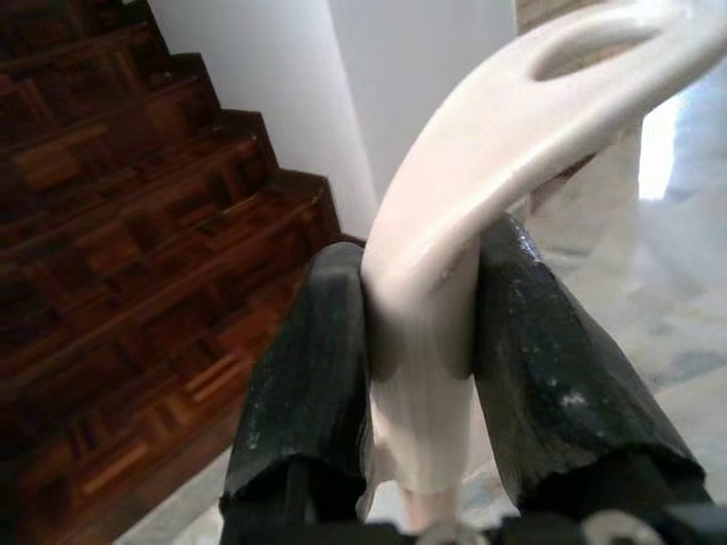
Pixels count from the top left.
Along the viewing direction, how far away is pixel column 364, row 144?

0.963 m

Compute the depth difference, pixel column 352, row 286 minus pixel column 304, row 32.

-0.844 m

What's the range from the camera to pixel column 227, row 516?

0.086 m

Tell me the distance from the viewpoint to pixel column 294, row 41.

0.951 m

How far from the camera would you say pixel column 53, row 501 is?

0.826 m

